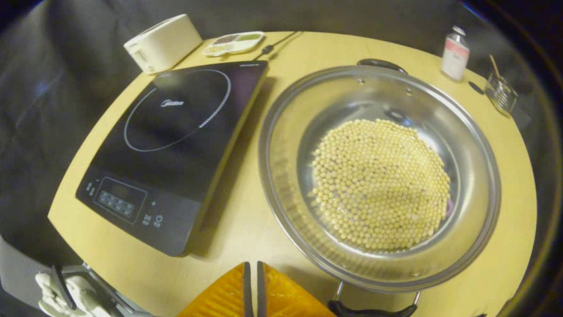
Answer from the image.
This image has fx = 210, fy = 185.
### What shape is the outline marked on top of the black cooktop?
A circle

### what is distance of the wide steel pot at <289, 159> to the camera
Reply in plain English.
It's 212 mm away.

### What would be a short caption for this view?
Pan of pale round beads beside a cooktop

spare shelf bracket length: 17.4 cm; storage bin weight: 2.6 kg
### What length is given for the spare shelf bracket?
17.4 cm

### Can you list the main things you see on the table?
Cooktop, metal pan, white box-like object, small bottle, wire holder

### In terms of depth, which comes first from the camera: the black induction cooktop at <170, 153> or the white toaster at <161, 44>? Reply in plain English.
The black induction cooktop is nearer.

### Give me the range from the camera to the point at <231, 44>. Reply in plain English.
It's roughly 458 mm from the lens.

